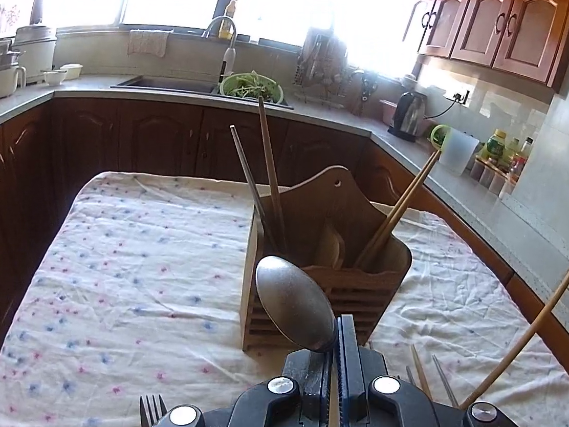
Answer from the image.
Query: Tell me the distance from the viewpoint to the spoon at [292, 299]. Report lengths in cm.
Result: About 9.4 centimetres from the camera.
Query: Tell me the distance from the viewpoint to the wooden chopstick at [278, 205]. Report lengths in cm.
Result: About 29.0 centimetres from the camera.
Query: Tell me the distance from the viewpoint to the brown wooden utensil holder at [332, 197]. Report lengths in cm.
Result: About 30.4 centimetres from the camera.
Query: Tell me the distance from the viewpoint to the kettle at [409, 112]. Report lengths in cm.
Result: About 135.7 centimetres from the camera.
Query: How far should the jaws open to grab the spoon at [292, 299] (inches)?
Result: Around 0.7 inches, I'd say.
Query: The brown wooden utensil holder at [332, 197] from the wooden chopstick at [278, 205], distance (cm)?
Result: approx 5.3 centimetres
